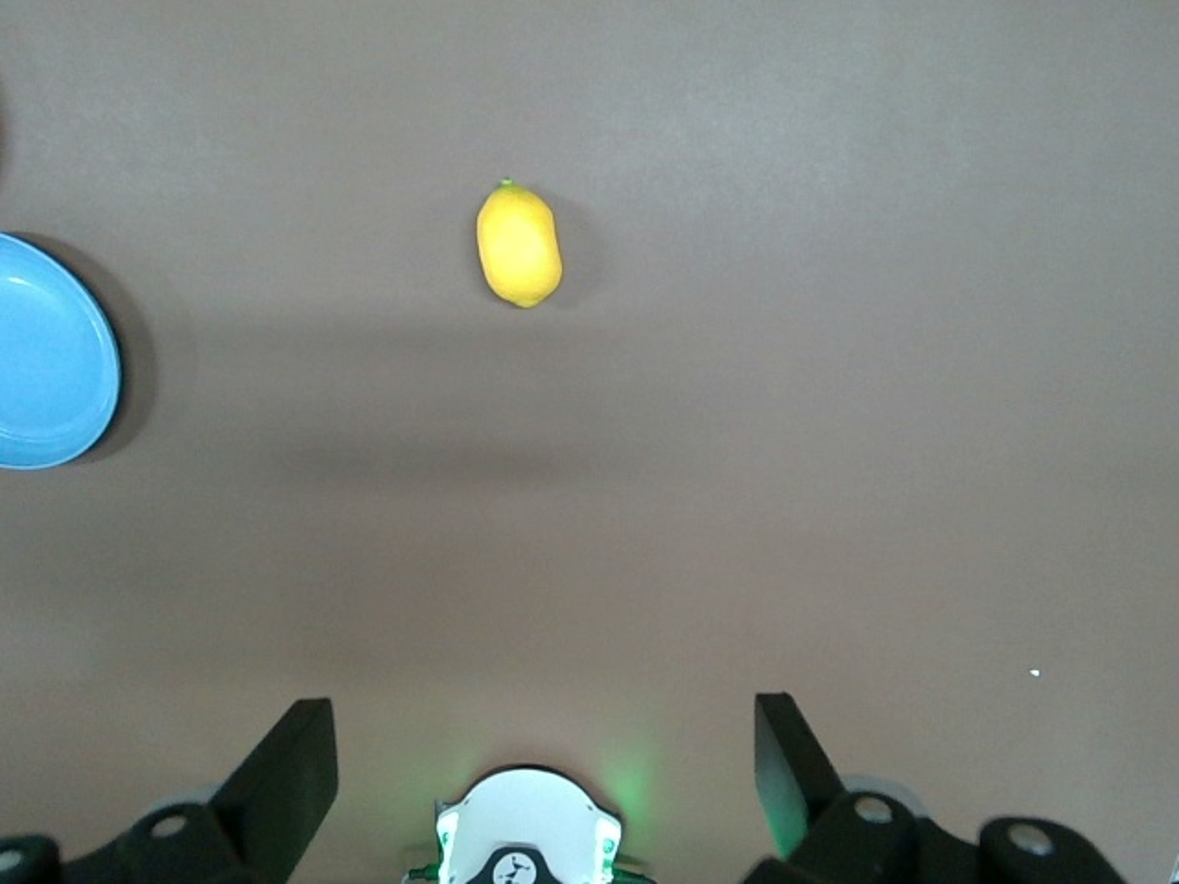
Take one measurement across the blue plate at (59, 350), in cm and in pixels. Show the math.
Actual size ≈ 16.8 cm
Edge pixels: (59, 264), (59, 463)
Apparent size = 463 - 264 = 199 px
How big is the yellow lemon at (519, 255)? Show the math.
Actual size ≈ 9.2 cm
Edge pixels: (506, 179), (528, 306)
Apparent size = √((528 - 506)² + (306 - 179)²) = 129 px
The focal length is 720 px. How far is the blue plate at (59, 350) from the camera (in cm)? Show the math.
Distance = focal length × actual size / apparent size = 720 × 16.8 / 199 = 60.8 cm
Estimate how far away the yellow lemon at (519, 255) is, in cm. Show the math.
Distance = focal length × actual size / apparent size = 720 × 9.2 / 129 = 51.3 cm
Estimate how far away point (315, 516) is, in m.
0.64
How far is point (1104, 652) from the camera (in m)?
0.65
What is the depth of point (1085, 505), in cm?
60.4
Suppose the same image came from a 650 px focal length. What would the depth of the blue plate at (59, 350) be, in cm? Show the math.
Distance = focal length × actual size / apparent size = 650 × 16.8 / 199 = 54.9 cm
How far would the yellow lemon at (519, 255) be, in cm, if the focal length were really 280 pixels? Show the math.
Distance = focal length × actual size / apparent size = 280 × 9.2 / 129 = 20.0 cm
